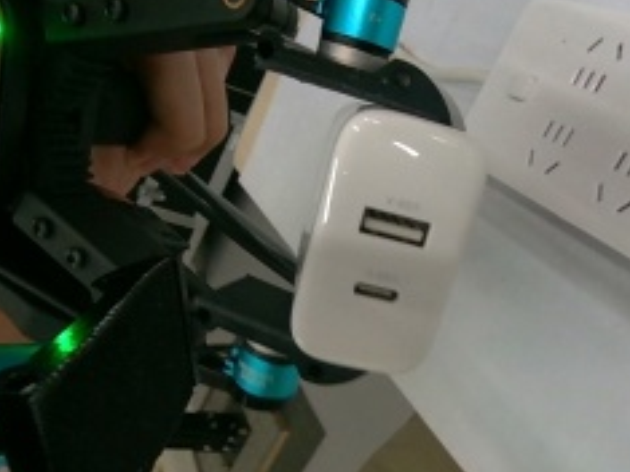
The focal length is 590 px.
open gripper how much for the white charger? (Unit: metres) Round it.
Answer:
around 0.03 m
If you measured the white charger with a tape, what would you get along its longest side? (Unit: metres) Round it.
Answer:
around 0.05 m
